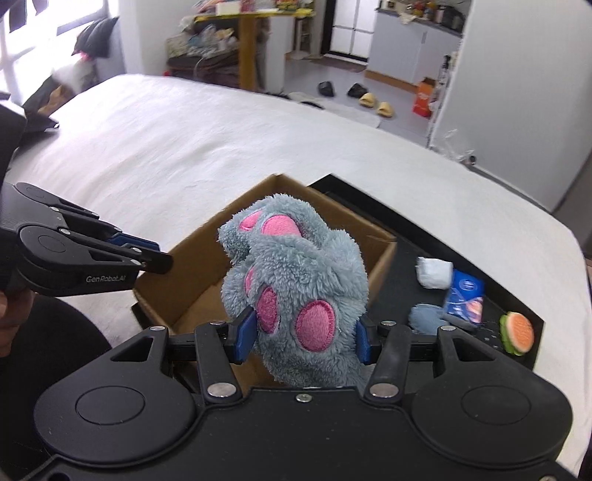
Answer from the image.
the black tray @ (x=407, y=288) compared to the grey plush paw @ (x=296, y=281), nearer: the grey plush paw
depth order the spot at pixel (x=490, y=299) vs the burger toy @ (x=517, y=333) - farther: the spot at pixel (x=490, y=299)
camera depth of the blue packet @ (x=464, y=295): 0.31 metres
camera range to the white pouch @ (x=433, y=272): 0.32 metres
distance camera to the spot at pixel (x=330, y=91): 1.81 metres
